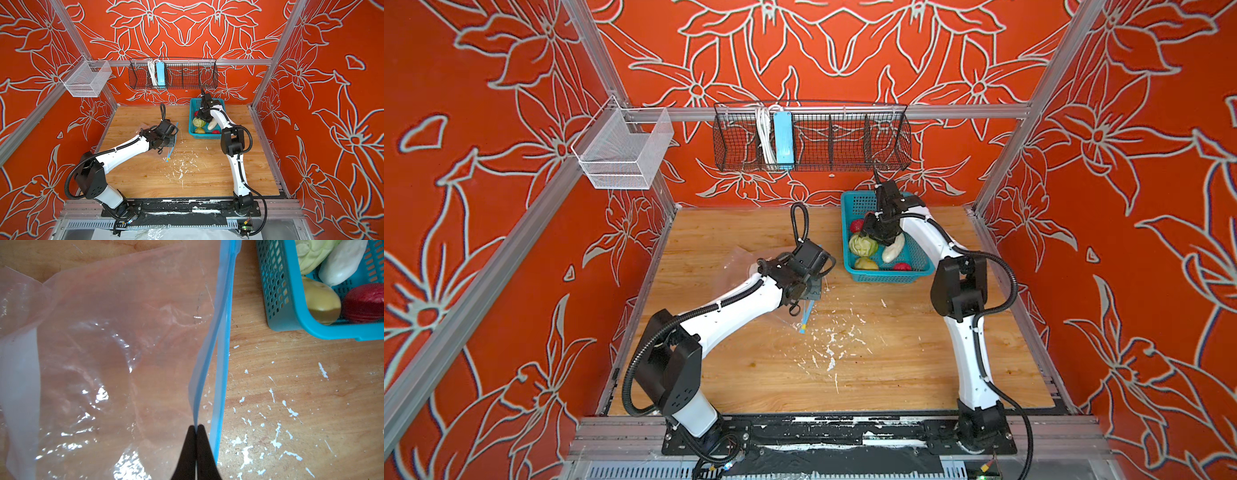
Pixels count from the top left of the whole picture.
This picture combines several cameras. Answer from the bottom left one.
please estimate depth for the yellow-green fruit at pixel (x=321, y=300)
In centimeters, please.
Maybe 18.9 cm.
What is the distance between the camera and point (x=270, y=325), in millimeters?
Maybe 233 mm.
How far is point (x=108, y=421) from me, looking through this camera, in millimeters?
About 212 mm from the camera.
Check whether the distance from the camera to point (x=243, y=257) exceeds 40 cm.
no
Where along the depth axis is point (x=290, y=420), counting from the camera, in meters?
Close to 0.227 m.
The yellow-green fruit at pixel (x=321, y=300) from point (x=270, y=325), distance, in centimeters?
Estimated: 6.9 cm.
